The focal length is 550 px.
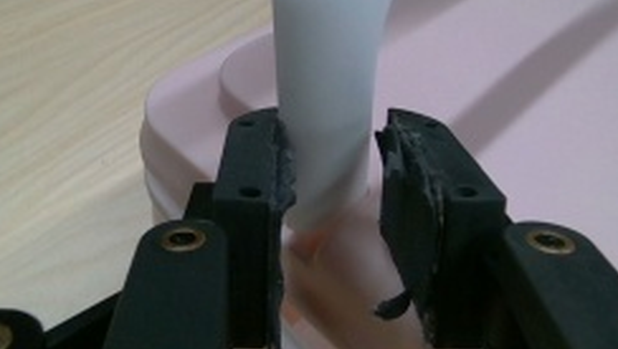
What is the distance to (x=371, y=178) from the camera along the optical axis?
0.130 metres

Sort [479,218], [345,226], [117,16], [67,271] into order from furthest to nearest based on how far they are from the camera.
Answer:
1. [117,16]
2. [67,271]
3. [345,226]
4. [479,218]

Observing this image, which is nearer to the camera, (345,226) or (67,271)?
(345,226)

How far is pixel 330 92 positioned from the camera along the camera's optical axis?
0.093 m

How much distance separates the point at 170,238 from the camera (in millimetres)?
73

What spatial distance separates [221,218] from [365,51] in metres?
0.037

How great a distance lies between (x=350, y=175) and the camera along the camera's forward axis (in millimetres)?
115

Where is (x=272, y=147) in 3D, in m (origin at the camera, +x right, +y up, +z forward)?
(-0.006, 0.005, 0.092)

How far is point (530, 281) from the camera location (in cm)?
6.7

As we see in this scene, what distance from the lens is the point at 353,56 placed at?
0.297 feet

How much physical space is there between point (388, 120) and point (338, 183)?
17 millimetres

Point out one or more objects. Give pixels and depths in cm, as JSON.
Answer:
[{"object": "white handle", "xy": [345, 16], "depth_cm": 8.6}]

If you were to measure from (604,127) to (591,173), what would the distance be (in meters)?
0.029

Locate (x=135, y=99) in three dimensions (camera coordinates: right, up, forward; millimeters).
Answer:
(-111, 48, 342)

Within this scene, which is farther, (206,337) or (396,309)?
(396,309)

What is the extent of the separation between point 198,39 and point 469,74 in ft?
0.835

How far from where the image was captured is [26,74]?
0.335m

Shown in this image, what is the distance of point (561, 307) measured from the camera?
64 millimetres
